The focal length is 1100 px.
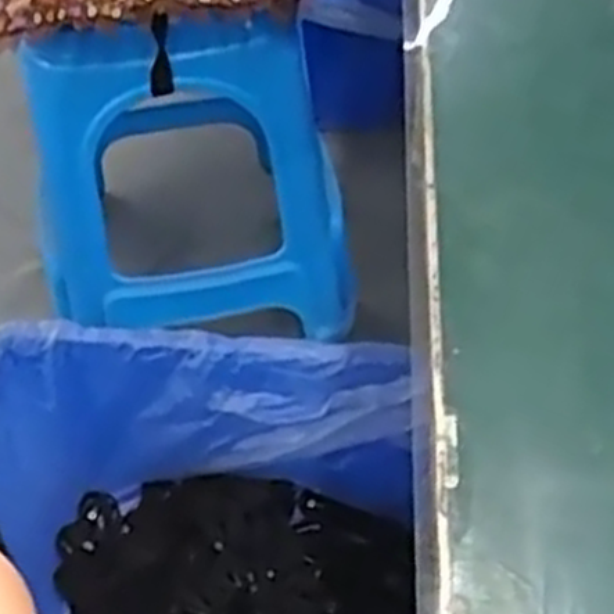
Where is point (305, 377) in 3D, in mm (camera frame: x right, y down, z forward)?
(-1, 67, 1032)

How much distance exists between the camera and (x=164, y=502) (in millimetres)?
1098

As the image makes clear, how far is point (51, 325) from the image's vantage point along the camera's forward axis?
105.7 cm

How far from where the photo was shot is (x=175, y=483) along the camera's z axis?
1.114 m

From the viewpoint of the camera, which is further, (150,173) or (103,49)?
(150,173)

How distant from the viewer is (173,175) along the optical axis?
1468mm

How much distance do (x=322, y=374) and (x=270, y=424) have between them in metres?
0.072

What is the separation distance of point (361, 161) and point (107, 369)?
1.908ft

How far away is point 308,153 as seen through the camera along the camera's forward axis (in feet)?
3.916

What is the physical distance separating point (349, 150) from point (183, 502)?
0.605 m

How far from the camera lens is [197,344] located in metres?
1.032

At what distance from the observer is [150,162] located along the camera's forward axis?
1471mm

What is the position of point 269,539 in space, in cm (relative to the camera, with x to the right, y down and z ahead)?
(-3.8, 23.5, 109.9)

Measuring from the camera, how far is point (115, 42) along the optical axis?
3.360 ft

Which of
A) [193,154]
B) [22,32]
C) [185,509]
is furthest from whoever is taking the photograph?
[193,154]

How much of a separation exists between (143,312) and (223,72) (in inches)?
11.71

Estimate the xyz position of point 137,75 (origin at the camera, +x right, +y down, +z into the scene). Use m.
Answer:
(-0.161, -0.220, 1.049)

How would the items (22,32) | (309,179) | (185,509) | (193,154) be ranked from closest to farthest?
(22,32) < (185,509) < (309,179) < (193,154)

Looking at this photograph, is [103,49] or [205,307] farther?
[205,307]

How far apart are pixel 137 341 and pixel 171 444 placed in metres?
0.113

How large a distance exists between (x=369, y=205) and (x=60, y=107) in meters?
0.547

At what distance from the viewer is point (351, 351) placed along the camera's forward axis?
1.020 m

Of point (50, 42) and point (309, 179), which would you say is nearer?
point (50, 42)
